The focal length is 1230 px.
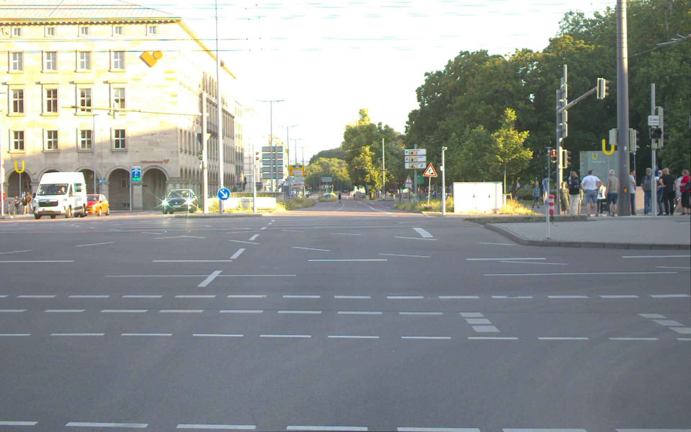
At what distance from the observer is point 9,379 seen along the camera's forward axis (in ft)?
31.7

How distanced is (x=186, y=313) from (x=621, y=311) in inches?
206

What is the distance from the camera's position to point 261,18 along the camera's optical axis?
38.8m

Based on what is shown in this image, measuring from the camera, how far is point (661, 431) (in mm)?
7994

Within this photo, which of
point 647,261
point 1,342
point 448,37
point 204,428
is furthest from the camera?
point 448,37

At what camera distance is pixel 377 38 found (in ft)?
119

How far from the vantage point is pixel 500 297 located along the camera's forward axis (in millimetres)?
16463

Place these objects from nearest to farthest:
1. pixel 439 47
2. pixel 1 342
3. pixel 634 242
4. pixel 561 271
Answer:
1. pixel 1 342
2. pixel 561 271
3. pixel 634 242
4. pixel 439 47

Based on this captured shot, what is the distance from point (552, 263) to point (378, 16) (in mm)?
18827

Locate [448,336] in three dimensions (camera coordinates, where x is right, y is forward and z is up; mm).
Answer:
(1084, 12667, -1269)

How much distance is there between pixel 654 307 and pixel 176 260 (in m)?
10.5

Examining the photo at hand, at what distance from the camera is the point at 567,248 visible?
25338 mm

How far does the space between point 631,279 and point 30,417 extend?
12.1m

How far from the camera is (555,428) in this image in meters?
8.05

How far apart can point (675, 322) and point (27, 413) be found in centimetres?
821

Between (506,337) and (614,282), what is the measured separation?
6.17 m

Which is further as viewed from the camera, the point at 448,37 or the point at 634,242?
the point at 448,37

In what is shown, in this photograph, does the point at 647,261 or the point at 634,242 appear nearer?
the point at 647,261

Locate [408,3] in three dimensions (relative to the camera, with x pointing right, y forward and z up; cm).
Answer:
(190, 3591, 602)

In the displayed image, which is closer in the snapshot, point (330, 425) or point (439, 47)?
point (330, 425)

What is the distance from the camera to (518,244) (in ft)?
87.9

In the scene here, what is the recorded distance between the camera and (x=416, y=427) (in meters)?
7.97

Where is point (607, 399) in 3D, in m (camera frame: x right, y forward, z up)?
(1.93, 9.02, -1.37)
